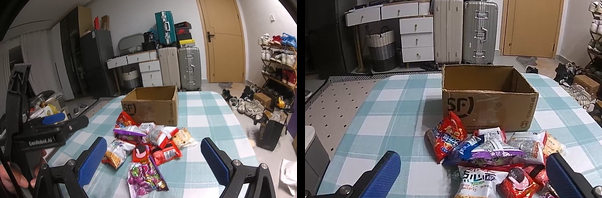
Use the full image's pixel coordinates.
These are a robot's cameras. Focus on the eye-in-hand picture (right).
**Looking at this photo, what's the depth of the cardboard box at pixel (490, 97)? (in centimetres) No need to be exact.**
40 centimetres

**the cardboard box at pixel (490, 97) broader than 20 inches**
nope

